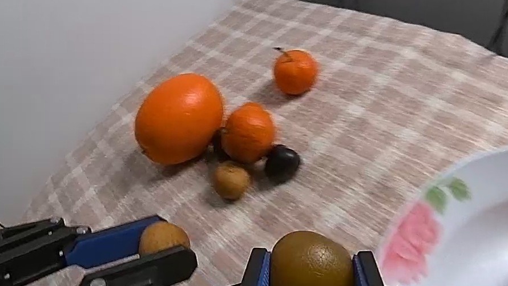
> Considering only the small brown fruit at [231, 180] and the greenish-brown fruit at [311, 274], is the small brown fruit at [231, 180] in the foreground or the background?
the background
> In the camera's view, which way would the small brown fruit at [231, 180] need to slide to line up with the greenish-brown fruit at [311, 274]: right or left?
right
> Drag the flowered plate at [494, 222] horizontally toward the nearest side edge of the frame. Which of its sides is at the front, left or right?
right
